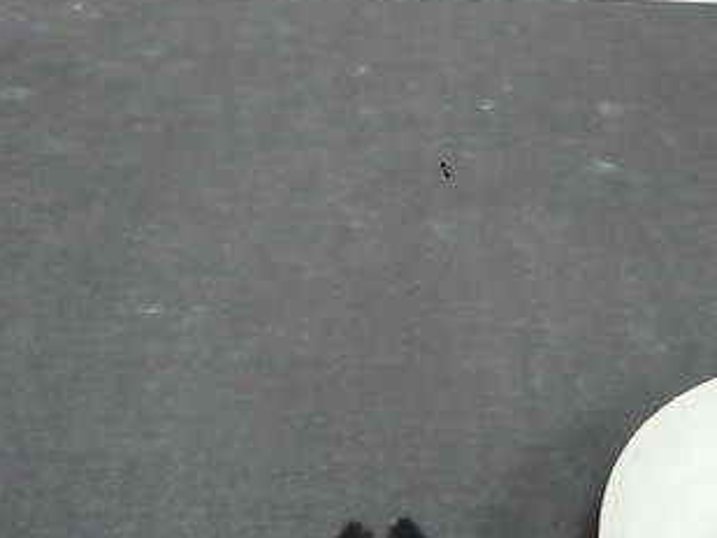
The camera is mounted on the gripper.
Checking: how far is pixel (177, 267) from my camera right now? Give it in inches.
Around 15.9 inches
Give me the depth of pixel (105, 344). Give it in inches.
Around 14.1 inches
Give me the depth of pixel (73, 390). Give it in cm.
Around 33.6 centimeters
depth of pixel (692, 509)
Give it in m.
Around 0.294 meters
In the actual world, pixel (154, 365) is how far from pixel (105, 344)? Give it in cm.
Around 2.1 centimeters
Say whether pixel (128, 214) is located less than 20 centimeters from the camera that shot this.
No
